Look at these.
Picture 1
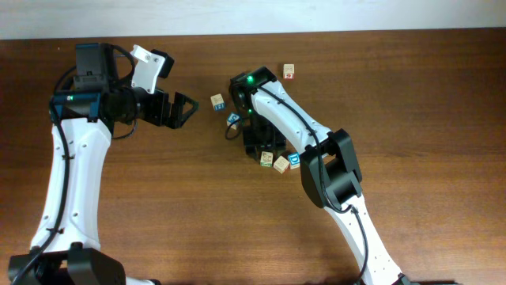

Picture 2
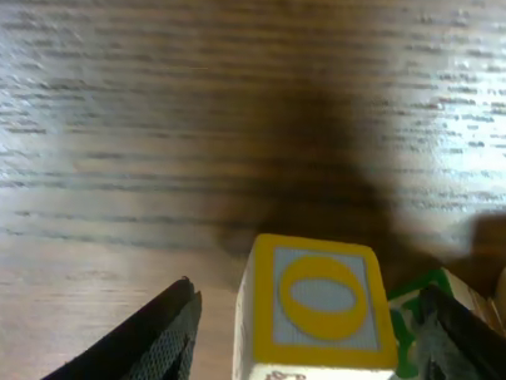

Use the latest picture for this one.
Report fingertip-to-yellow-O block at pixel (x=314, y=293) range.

The yellow-O block at pixel (x=314, y=293) is 1.3 centimeters away.

